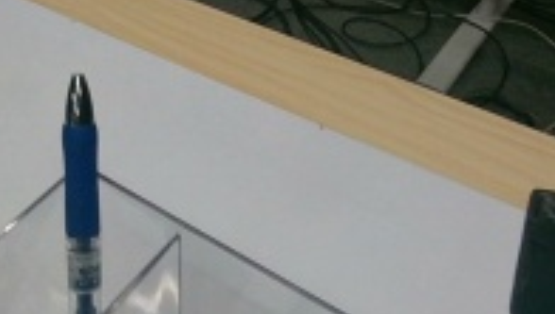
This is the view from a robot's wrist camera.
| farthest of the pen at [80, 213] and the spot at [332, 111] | spot at [332, 111] |
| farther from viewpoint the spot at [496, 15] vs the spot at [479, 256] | spot at [496, 15] |
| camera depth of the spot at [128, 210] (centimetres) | 20 |
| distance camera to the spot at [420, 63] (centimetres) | 154 |
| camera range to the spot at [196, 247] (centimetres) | 19 |
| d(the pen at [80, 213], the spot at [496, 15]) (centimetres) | 160 |
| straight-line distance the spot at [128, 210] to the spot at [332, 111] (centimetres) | 24 |
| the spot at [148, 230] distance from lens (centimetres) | 20 |
